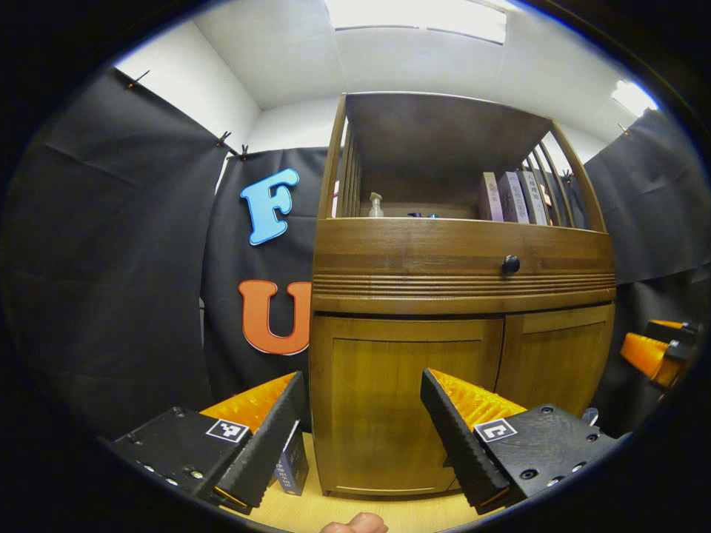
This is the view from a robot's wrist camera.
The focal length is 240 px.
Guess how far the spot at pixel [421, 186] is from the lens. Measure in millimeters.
734 mm
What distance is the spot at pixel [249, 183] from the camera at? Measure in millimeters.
836 mm
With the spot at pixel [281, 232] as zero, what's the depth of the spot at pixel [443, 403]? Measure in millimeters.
-687 mm
